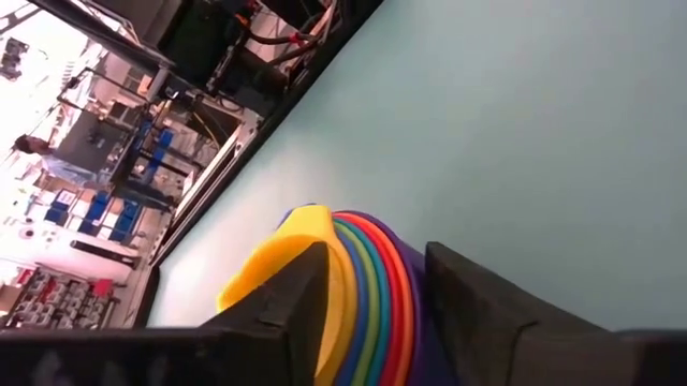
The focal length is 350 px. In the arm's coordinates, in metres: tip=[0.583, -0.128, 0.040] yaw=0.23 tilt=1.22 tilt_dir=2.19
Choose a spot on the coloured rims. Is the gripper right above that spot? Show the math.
Coloured rims: at (369, 295)
Spot straight below the gripper: (378, 256)
Gap right in the image ≈ 0.002 m
Gap up in the image ≈ -0.016 m
Image right, in the arm's axes = (cos(yaw), sin(yaw)) = (cos(0.23), sin(0.23)) = (0.974, 0.228)
Image up, in the arm's axes = (-sin(yaw), cos(yaw)) = (-0.228, 0.974)
Move = gap right · image right + gap up · image up = 0.002 · (0.974, 0.228) + (-0.016) · (-0.228, 0.974) = (0.006, -0.015) m
Goal = tip + move = (0.583, -0.128) + (0.006, -0.015) = (0.589, -0.143) m
Length of the move = √(0.006² + (-0.015)²) = 0.016 m
Lined up (within 0.02 m)? 0.016 < 0.02, so yes
